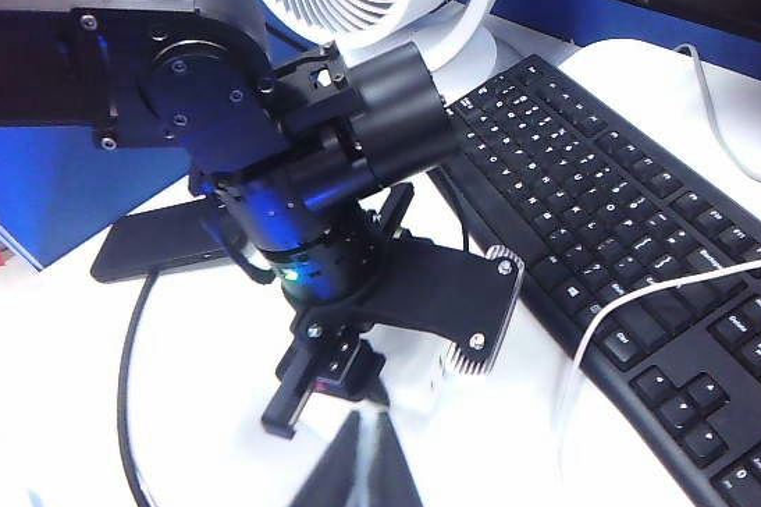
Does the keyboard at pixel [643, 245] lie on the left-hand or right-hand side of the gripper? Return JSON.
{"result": "right"}
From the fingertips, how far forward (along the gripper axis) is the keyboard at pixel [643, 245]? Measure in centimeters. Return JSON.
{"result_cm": 27}
